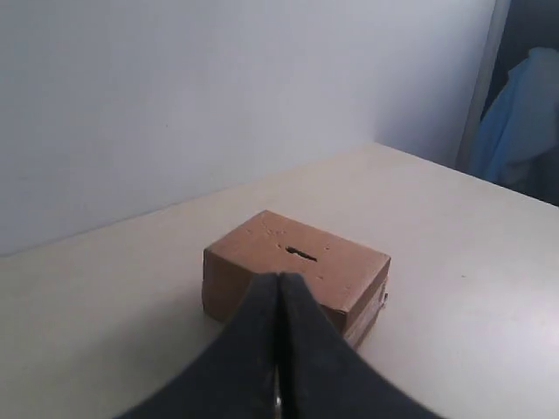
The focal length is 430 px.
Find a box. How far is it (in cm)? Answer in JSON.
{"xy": [344, 272], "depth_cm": 49.6}
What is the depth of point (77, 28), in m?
0.606
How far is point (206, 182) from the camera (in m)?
0.867
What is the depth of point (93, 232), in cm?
74.1
